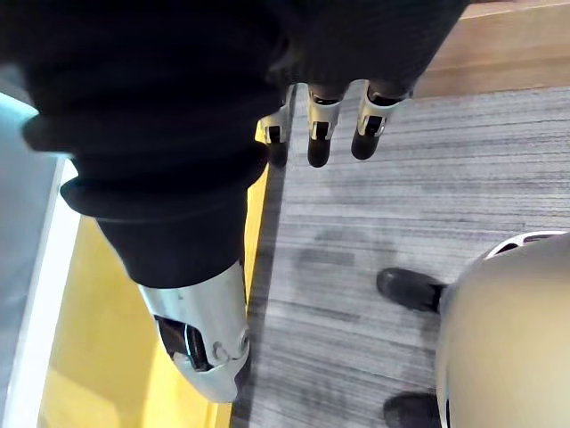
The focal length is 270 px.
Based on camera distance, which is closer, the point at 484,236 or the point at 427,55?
the point at 427,55

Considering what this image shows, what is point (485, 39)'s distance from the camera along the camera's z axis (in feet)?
1.36

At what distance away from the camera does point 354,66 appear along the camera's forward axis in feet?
0.22

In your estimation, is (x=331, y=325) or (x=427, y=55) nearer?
(x=427, y=55)

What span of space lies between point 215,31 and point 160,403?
0.52 m

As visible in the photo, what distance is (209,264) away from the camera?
0.185 ft

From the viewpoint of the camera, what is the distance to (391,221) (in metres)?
0.56

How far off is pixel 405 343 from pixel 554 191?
0.38 m

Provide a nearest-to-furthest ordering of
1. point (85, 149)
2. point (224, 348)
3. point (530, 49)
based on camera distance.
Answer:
point (85, 149)
point (224, 348)
point (530, 49)

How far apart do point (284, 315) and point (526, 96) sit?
0.65m

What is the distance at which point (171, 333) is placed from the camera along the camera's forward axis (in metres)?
0.06

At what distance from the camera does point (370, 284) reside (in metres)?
0.56

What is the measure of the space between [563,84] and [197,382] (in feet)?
2.45

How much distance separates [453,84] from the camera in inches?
20.32

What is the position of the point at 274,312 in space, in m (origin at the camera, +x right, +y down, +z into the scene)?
(-0.008, 0.201, 0.619)

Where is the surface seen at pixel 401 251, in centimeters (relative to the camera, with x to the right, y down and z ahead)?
(24.8, 5.5, 54.6)

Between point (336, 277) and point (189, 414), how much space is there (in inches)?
14.06

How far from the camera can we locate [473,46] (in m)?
0.43

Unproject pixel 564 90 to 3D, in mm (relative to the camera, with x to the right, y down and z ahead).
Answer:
(536, -252, 493)

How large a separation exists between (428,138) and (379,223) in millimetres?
203

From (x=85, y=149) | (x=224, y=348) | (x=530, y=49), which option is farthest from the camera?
(x=530, y=49)

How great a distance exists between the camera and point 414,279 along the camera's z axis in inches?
20.16

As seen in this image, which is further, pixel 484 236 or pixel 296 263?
pixel 296 263
